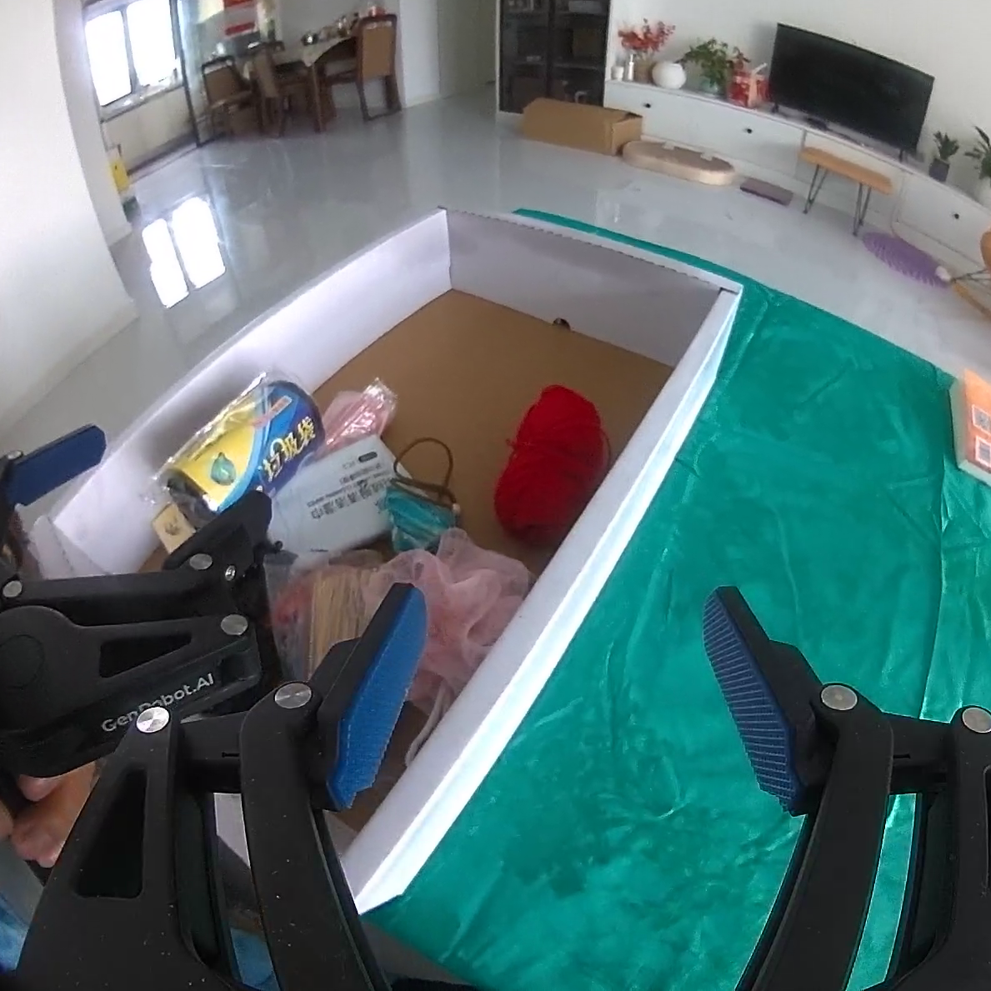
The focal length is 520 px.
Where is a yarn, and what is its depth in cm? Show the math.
Pixel: (555, 469)
Edge pixels: (517, 538), (587, 399)
Span in the image = √((587 − 517)² + (538 − 399)²) = 156 px
True span ≈ 10.9 cm
Depth = focal length × true span ÷ span in the image = 520 × 10.9 ÷ 156 = 36.3 cm
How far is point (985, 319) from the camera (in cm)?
165.3
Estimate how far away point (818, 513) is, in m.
0.379
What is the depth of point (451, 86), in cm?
341.1
